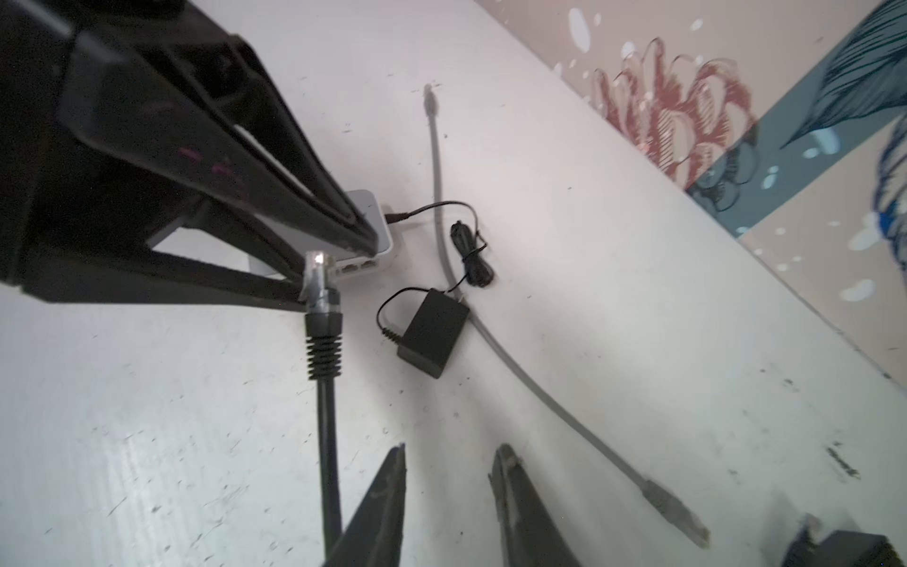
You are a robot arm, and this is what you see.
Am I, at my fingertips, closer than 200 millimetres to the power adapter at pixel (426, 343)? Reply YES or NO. YES.
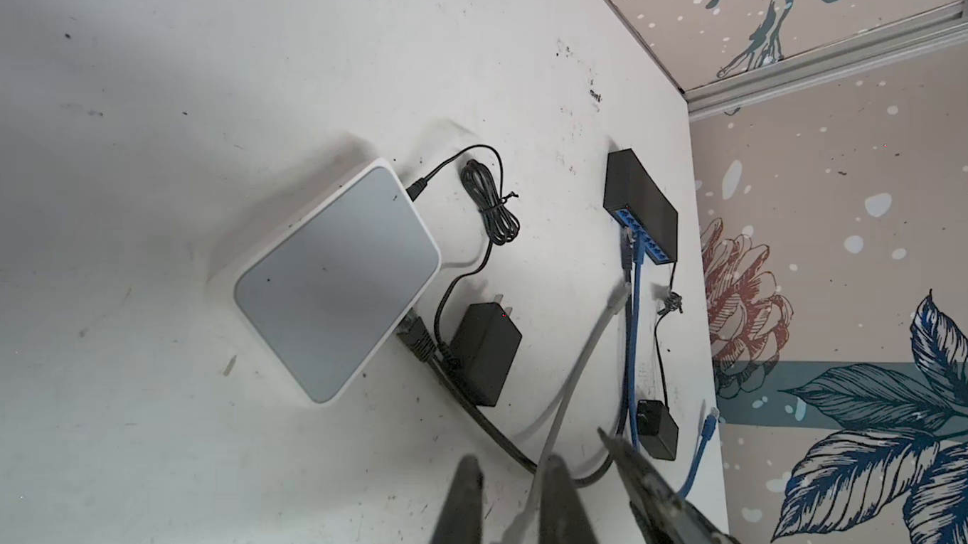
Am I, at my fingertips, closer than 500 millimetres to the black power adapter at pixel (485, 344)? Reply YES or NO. YES.
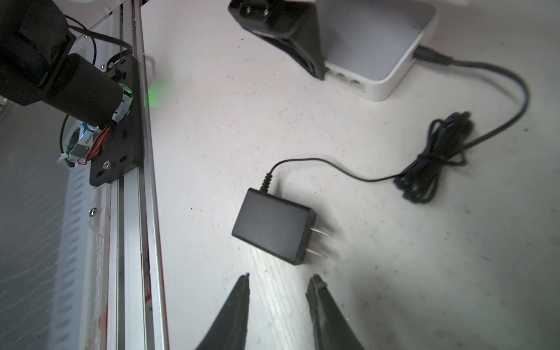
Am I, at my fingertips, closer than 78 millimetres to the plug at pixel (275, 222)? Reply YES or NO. YES.
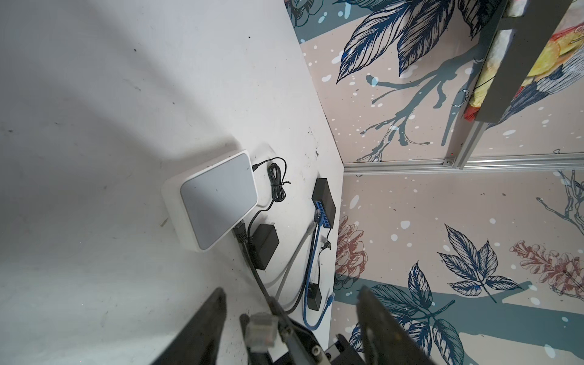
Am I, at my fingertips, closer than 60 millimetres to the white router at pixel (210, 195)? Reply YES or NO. NO.
